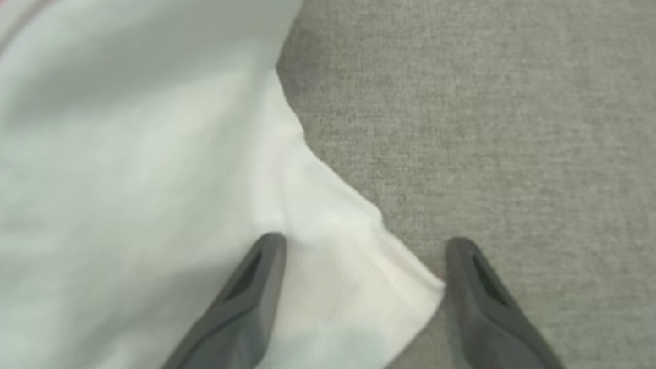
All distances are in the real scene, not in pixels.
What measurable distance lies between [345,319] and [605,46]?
0.379 feet

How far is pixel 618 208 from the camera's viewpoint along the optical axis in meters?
0.098

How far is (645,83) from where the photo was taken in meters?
0.117

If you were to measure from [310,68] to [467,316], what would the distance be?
8.2cm

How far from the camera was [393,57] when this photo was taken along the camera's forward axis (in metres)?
0.125

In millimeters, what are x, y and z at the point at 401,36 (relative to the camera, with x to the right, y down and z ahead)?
(23, -45, 129)

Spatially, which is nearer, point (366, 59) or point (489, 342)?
point (489, 342)

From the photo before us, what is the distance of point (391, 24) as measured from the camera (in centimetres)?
13.1

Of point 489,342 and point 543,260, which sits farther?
point 543,260

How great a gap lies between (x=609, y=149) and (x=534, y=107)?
0.023 meters

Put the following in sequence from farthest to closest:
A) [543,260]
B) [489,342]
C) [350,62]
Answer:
1. [350,62]
2. [543,260]
3. [489,342]

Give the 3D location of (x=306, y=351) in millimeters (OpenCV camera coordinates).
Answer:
(-5, 36, 88)

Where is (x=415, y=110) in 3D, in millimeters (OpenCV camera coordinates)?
(24, -20, 115)

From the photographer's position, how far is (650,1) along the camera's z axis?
0.133 meters

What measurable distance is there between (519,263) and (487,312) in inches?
0.95

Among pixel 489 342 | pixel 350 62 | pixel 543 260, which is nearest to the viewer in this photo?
pixel 489 342

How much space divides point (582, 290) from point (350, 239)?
0.185ft

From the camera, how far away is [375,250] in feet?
0.310

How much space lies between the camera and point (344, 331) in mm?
89

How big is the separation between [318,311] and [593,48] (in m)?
0.114

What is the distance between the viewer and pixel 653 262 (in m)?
0.092

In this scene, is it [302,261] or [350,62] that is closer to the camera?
[302,261]

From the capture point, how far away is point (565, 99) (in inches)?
4.52
